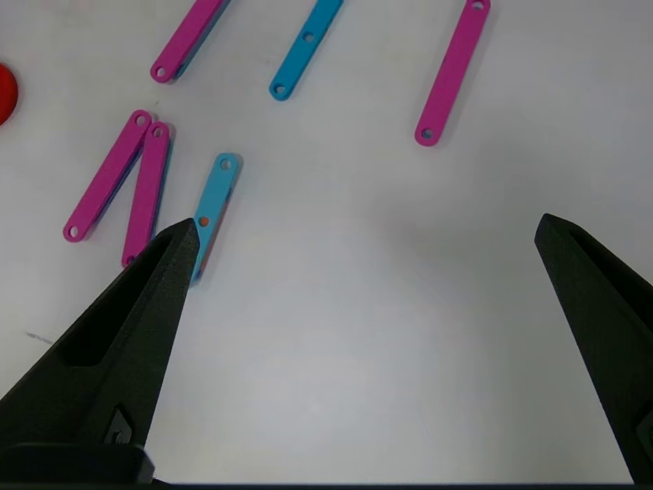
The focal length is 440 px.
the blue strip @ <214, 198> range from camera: 36.6 centimetres.
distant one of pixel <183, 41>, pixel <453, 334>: Pixel <183, 41>.
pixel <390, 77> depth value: 36.5 centimetres.
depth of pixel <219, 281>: 36.7 centimetres.
